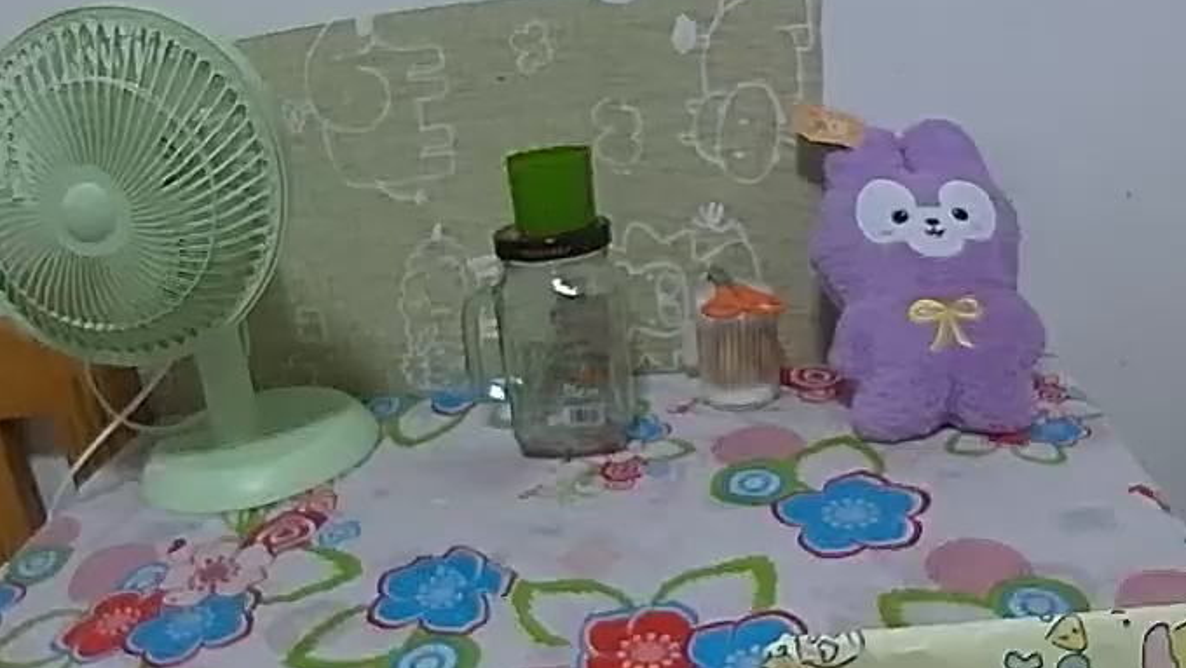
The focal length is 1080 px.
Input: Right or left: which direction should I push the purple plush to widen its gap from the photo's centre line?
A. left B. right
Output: B
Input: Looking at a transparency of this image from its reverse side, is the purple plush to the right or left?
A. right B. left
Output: B
